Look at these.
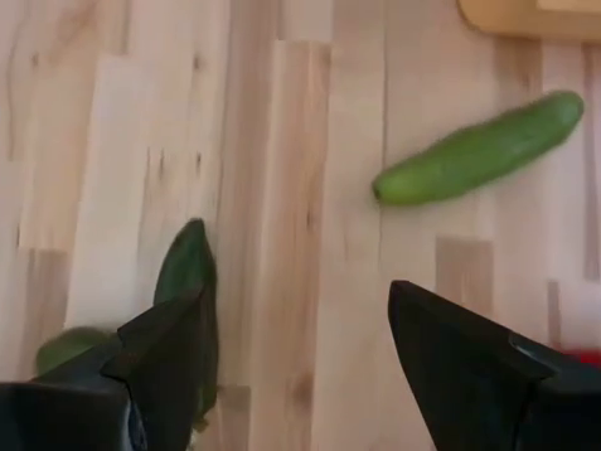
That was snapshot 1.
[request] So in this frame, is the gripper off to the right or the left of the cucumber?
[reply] Left
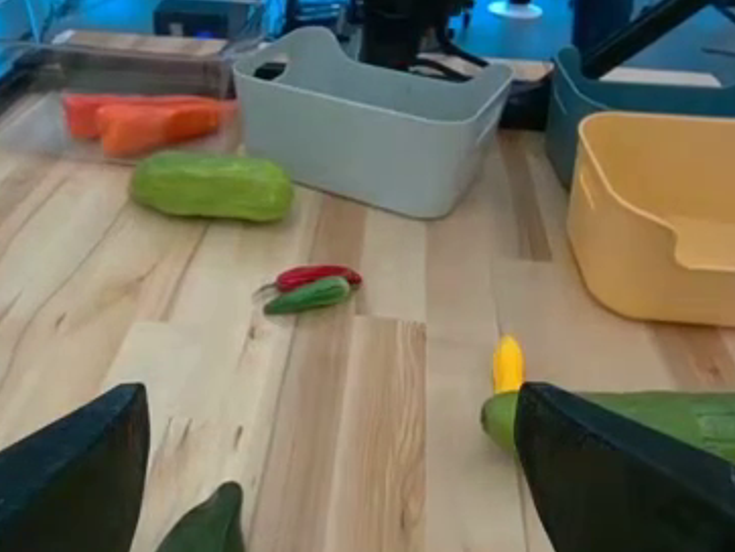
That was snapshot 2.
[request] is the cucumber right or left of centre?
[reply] Left
